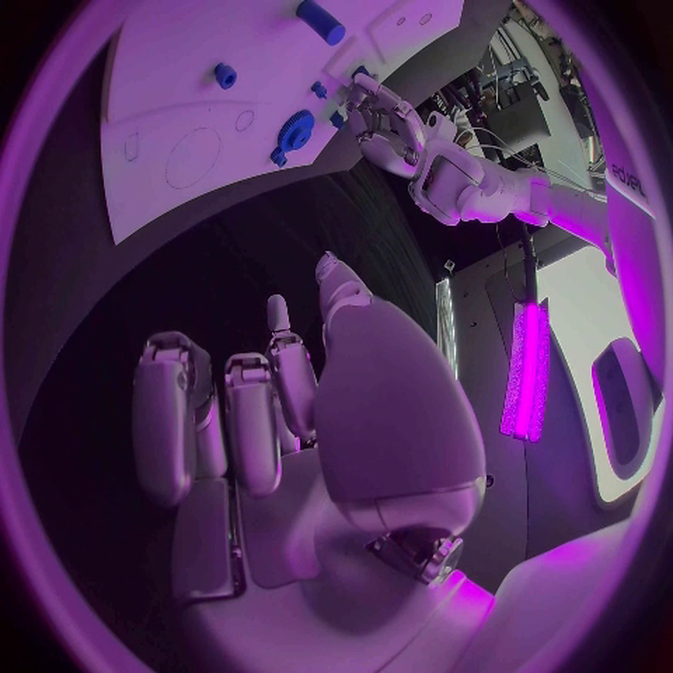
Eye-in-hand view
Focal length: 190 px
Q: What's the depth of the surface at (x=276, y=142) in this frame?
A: Approximately 21.6 cm
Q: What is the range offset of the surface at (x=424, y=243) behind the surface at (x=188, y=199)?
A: Approximately 228.9 cm
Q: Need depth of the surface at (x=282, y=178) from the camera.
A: Approximately 34.4 cm
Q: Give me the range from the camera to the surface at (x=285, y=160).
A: Approximately 24.2 cm
